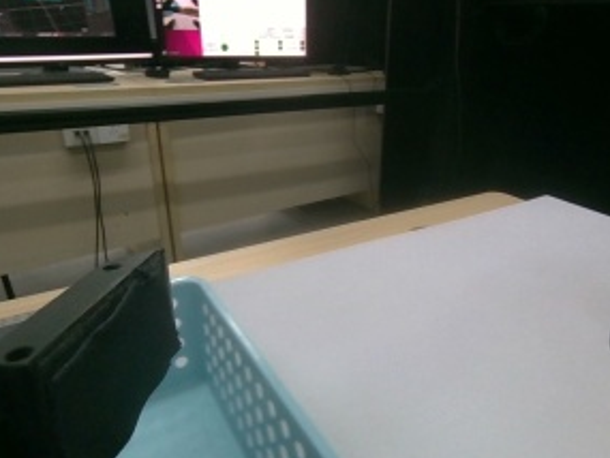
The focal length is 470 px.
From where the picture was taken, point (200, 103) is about 1.13 m away.
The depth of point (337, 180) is 1.94 m.
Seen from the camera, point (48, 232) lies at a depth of 1.41 m.
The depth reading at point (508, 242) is 0.57 m.
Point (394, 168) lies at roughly 1.66 m from the camera.
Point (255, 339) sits 0.40 m from the camera.
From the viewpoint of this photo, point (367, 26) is 2.02 m away.
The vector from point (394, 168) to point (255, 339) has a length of 1.35 m.
